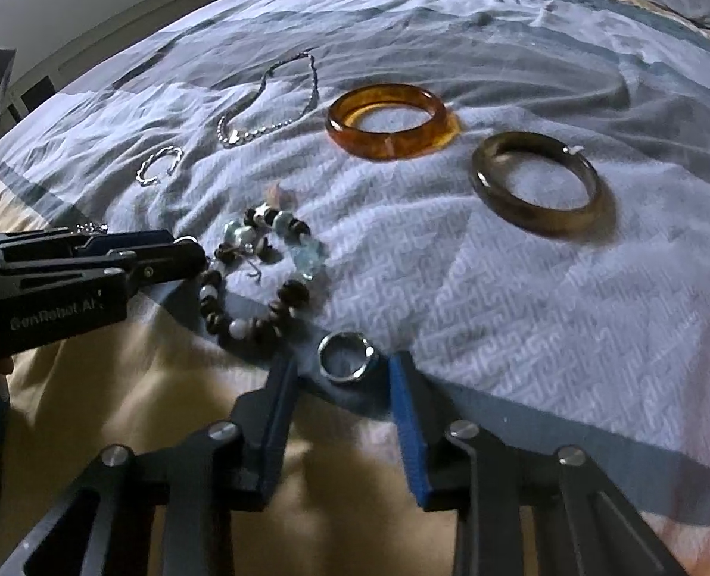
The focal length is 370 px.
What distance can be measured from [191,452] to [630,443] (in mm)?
134

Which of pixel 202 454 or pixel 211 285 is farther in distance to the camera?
pixel 211 285

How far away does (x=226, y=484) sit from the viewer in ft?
0.209

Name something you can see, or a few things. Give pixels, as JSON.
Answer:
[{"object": "beaded bracelet", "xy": [263, 275]}, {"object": "dark brown bangle", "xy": [537, 183]}, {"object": "twisted silver bracelet", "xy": [160, 164]}, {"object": "silver necklace", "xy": [268, 103]}, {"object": "amber bangle", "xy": [389, 121]}]

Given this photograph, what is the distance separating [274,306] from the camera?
137 millimetres

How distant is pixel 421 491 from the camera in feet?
0.226

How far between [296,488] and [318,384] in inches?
1.47

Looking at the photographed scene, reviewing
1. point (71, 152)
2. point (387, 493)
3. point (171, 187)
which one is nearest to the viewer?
point (387, 493)

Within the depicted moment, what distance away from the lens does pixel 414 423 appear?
8.4 cm

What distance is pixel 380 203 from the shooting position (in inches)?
6.71

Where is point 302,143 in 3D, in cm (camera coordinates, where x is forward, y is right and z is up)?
(20.6, -3.2, 8.7)

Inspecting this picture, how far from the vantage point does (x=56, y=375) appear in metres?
0.133

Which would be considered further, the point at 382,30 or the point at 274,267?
the point at 382,30

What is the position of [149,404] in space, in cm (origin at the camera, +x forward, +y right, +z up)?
(12.5, -8.2, -4.8)

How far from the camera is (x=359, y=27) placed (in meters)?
0.347

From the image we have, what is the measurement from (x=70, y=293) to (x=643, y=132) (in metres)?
0.330

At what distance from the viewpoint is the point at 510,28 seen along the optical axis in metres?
0.316

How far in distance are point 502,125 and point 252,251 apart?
0.164 m
